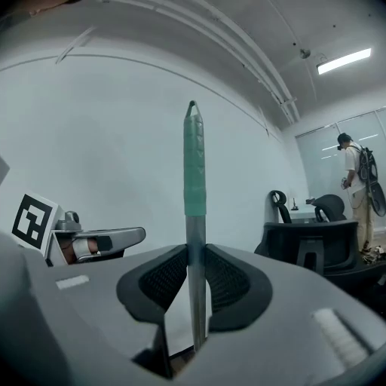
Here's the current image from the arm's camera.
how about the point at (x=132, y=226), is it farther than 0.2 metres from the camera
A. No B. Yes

B

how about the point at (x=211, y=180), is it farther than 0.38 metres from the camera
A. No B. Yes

B

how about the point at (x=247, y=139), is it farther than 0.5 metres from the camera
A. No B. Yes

B

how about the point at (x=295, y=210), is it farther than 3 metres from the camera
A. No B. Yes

A

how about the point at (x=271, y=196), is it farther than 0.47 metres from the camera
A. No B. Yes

B

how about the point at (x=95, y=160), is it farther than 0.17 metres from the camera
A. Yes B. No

A

